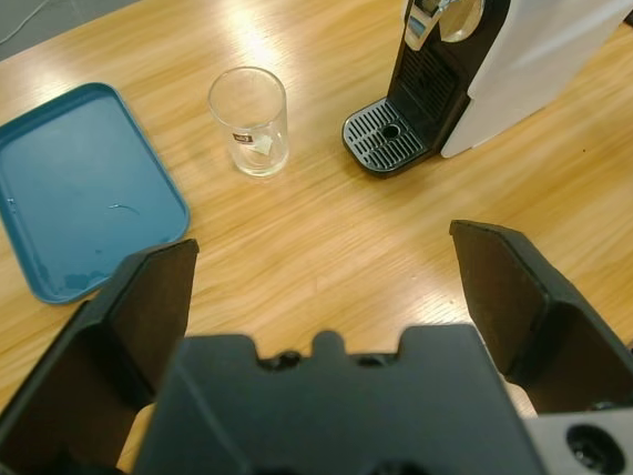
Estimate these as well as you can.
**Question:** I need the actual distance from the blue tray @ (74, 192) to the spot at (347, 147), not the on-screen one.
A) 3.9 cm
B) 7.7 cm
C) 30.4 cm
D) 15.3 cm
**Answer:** C

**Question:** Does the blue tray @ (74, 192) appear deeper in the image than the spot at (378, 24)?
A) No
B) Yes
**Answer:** A

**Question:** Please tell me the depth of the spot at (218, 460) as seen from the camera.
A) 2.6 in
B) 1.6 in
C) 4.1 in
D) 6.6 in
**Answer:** B

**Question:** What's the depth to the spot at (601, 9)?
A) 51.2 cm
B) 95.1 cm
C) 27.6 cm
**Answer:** C

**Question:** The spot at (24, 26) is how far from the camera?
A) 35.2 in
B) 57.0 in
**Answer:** B

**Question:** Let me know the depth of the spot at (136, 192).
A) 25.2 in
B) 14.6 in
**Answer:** B

